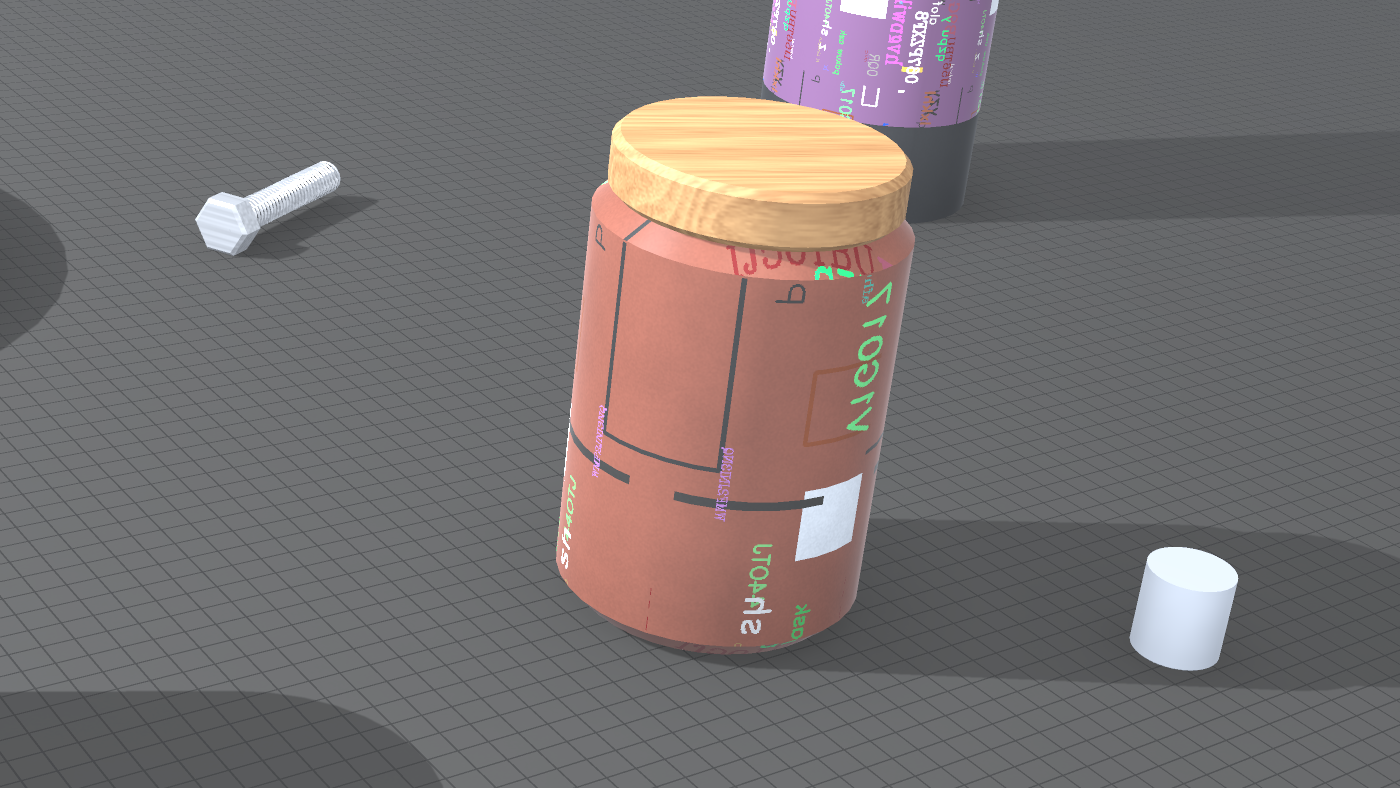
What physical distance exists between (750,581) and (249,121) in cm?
42.9

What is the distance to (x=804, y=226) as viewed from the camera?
537 millimetres

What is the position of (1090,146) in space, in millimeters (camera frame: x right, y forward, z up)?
(175, 1022, 111)

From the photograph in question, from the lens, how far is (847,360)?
55.6 centimetres

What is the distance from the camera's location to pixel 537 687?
563 millimetres

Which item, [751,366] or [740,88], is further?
[740,88]

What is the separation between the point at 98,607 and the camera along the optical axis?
573mm

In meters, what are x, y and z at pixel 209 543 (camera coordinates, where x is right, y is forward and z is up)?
(-0.131, 0.609, -0.040)

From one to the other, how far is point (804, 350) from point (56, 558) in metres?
0.20

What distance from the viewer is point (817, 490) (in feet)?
1.86

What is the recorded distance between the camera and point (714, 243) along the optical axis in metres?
0.54

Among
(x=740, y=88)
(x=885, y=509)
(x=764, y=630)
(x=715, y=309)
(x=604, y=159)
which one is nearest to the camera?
(x=715, y=309)

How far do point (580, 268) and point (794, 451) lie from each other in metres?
0.27

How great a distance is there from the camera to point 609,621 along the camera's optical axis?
1.945 ft

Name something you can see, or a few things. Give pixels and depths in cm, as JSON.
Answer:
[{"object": "jar", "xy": [733, 371], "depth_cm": 54.8}]

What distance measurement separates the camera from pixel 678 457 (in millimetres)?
560

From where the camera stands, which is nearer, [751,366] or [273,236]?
[751,366]

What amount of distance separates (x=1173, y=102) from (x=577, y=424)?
0.60 m
